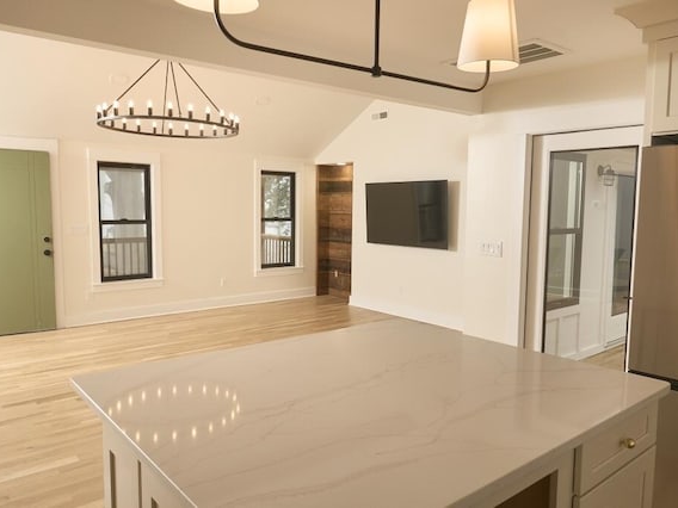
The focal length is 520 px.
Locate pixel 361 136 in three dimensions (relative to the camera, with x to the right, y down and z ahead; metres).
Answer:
(0.33, -1.77, 7.74)

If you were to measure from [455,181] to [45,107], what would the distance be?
15.9 ft

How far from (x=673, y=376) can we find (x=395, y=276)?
16.4 ft

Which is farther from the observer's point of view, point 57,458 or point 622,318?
point 622,318

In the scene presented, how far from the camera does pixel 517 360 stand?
187 cm

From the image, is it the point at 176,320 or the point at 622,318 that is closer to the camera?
the point at 622,318

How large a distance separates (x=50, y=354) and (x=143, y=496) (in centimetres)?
493

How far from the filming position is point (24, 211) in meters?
6.26

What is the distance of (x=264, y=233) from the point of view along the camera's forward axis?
28.1 feet

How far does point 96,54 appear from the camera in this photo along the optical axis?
17.0 ft

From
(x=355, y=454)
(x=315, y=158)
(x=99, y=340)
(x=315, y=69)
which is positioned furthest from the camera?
(x=315, y=158)

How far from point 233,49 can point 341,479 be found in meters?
3.11

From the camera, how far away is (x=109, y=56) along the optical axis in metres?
5.25

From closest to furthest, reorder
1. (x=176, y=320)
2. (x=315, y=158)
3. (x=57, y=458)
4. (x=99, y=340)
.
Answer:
(x=57, y=458), (x=99, y=340), (x=176, y=320), (x=315, y=158)

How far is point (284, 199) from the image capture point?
8703mm

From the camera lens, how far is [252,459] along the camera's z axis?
43.3 inches

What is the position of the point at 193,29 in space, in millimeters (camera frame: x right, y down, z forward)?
(-919, -1427, 3290)

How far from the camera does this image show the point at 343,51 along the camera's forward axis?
3883 mm

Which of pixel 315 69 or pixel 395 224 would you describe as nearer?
pixel 315 69

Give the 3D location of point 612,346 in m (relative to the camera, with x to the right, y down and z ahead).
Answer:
(2.23, 0.75, 4.14)

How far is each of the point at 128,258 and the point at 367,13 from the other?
540cm

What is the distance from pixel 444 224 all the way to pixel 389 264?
47.7 inches

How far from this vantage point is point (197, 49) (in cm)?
332
